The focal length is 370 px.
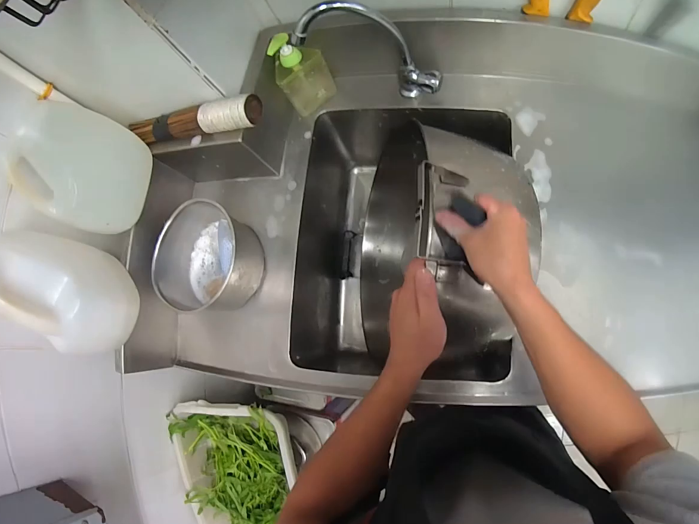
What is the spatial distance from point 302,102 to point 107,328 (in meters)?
0.508

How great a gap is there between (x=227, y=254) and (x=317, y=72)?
0.347 meters

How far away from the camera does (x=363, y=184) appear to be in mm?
920

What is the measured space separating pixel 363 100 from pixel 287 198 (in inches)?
9.16

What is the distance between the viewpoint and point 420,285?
38.1cm

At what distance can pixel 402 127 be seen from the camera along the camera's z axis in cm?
64.8

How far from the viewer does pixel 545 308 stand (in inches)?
12.44

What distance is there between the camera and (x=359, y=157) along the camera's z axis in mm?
888

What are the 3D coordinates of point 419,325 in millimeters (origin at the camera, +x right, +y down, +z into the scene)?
(72, 67, 374)

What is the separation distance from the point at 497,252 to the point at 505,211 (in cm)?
4.8

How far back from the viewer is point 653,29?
37.3 centimetres

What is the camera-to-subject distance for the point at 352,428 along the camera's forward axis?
365 mm

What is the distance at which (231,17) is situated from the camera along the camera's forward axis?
48.3 centimetres

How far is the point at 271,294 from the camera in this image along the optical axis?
620 millimetres

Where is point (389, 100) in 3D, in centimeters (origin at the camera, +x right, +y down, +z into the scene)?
(6.4, -30.1, 63.6)

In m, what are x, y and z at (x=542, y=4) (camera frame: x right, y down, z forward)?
(0.267, -0.398, 0.399)
